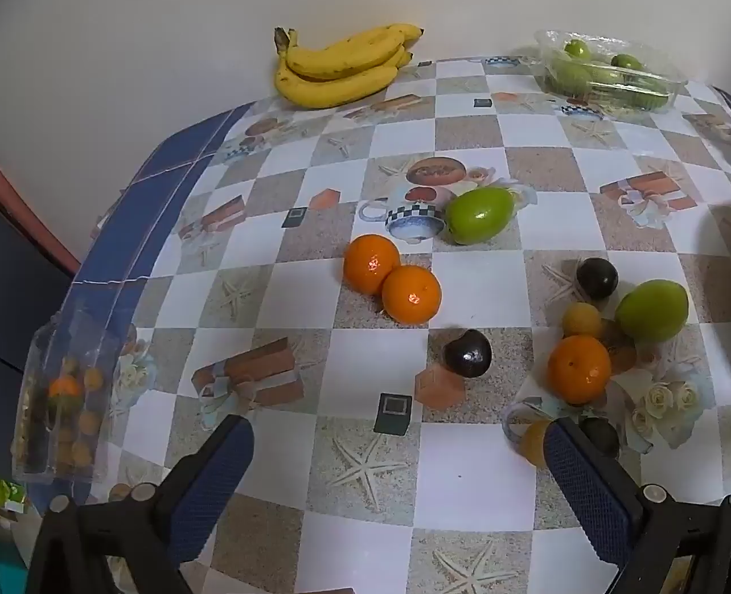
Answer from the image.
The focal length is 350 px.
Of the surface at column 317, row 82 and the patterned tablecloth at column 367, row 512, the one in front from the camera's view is the patterned tablecloth at column 367, row 512.
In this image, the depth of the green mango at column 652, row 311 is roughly 5.8 in.
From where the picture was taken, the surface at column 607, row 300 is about 7.4 in away.
